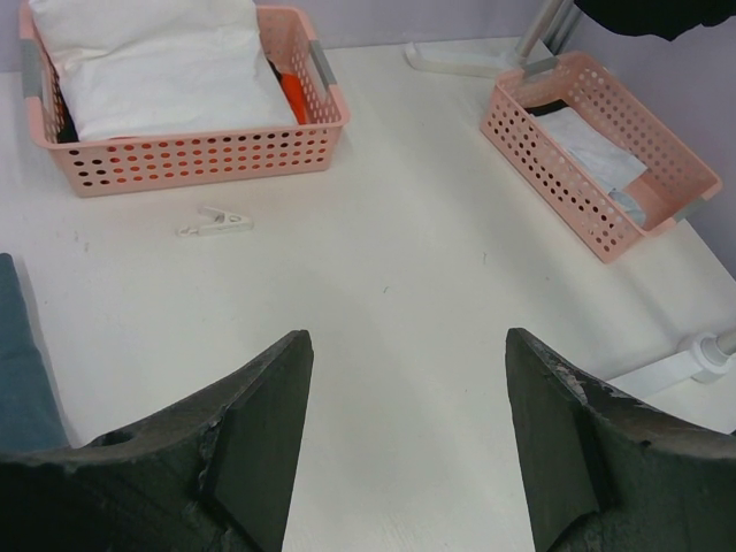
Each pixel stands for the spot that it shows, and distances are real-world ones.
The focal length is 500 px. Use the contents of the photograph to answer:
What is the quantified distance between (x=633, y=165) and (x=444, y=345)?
17.60 inches

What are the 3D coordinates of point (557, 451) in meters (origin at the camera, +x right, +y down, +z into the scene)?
(0.036, 0.034, 0.091)

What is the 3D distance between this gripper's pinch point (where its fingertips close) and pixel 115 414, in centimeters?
37.3

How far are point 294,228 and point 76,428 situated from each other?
10.78 inches

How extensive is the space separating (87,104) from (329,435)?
0.398 meters

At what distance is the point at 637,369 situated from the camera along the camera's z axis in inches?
21.50

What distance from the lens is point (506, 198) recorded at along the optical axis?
65.6cm

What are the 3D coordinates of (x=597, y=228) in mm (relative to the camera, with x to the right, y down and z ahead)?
(296, -62, 614)

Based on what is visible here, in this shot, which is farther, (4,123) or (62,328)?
(4,123)

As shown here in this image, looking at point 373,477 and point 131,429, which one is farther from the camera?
point 373,477

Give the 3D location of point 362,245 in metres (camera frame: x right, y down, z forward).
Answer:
(-0.004, -0.035, 0.569)

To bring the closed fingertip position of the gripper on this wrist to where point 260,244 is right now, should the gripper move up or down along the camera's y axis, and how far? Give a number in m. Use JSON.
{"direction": "up", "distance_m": 0.053}

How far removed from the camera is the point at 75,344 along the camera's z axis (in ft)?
1.496

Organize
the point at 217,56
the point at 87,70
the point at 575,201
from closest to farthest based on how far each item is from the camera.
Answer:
1. the point at 87,70
2. the point at 217,56
3. the point at 575,201

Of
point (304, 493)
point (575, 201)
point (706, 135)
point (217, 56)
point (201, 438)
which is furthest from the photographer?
point (706, 135)

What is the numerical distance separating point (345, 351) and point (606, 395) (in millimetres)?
420

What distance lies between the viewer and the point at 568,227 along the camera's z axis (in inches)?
25.66

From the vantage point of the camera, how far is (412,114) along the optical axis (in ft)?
2.299

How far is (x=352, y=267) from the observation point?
1.809 feet

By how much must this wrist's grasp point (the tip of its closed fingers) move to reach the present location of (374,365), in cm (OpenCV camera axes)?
(-0.5, 7.0, 35.0)

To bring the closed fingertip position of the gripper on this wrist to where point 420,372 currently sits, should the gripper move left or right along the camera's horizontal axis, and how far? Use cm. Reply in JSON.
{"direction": "right", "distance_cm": 4.2}

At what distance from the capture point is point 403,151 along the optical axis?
0.659m

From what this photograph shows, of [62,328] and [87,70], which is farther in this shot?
[87,70]

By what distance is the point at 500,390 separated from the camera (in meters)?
0.511

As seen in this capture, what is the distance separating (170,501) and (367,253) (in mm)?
505

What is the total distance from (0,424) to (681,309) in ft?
2.372

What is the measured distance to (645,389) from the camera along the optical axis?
529 millimetres
